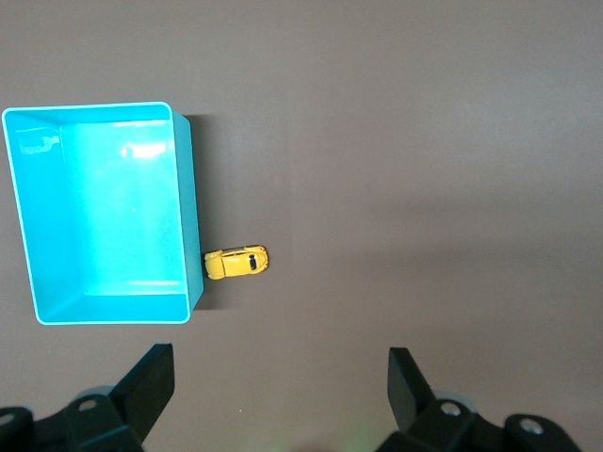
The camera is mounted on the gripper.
Question: In a smallest-to-largest lineup, would putting the teal bin @ column 104, row 176 before the yellow beetle car be a mistake?
Answer: yes

Question: Is the teal bin @ column 104, row 176 lost if only the right half of the frame is kept?
Answer: yes

Question: Suppose you set the teal bin @ column 104, row 176 and the yellow beetle car one over the other. Which one could be fully concealed beneath the other, the yellow beetle car or the teal bin @ column 104, row 176?
Answer: the yellow beetle car

